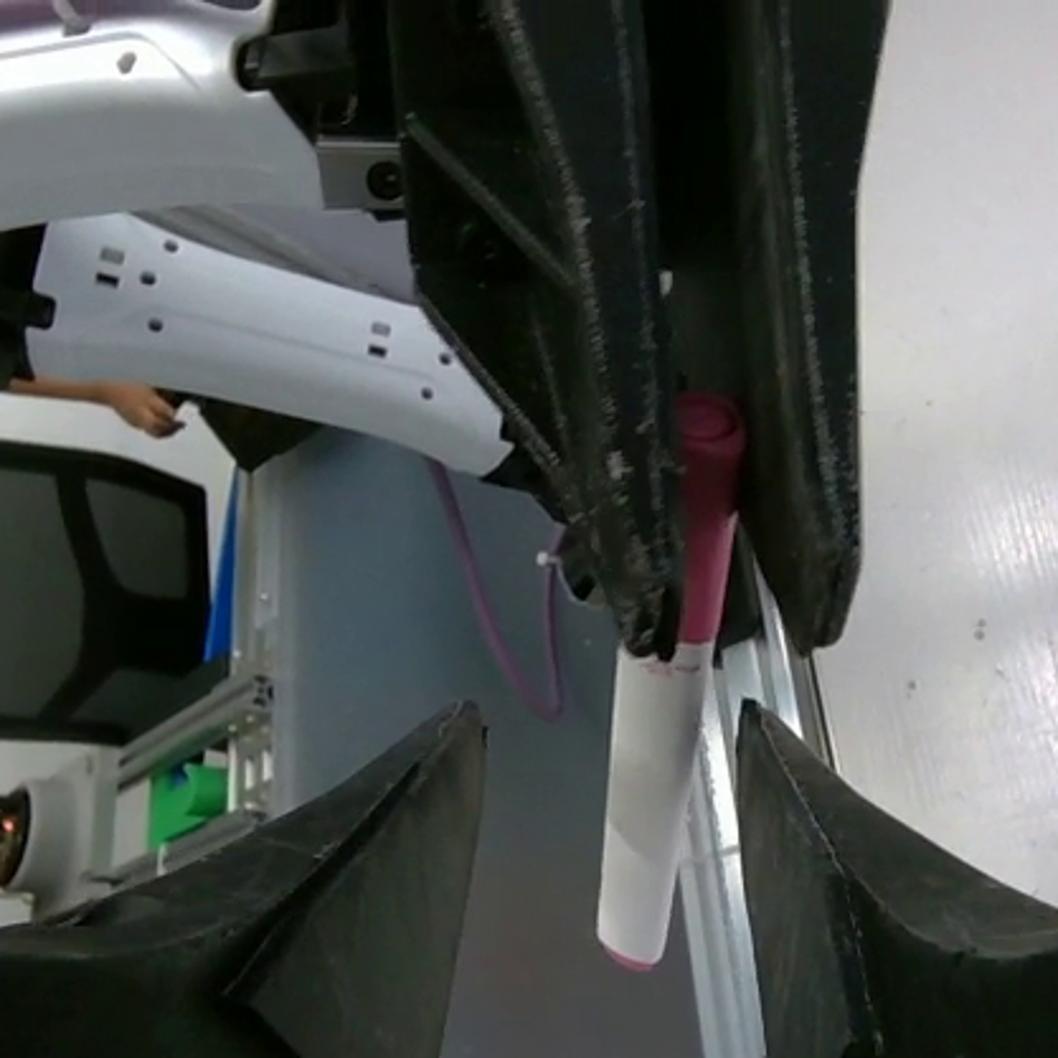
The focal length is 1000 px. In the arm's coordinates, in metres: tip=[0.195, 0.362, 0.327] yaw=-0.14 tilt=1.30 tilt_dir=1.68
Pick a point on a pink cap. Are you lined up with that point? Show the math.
Pink cap: pixel (709, 419)
Spot straight below the gripper: (616, 730)
Offset right in the image ≈ 0.043 m
Offset up in the image ≈ 0.023 m
Image right, in the arm's axes = (cos(yaw), sin(yaw)) = (cos(-0.14), sin(-0.14)) = (0.990, -0.140)
Image up, in the arm's axes = (-sin(yaw), cos(yaw)) = (0.140, 0.990)
Move = offset right × image right + offset up × image up = 0.043 × (0.990, -0.140) + 0.023 × (0.140, 0.990) = (0.046, 0.017) m
Target = tip + move = (0.195, 0.362) + (0.046, 0.017) = (0.241, 0.379) m
Length of the move = √(0.046² + 0.017²) = 0.049 m
Lined up (within 0.02 m)? 0.049 ≥ 0.02, so no
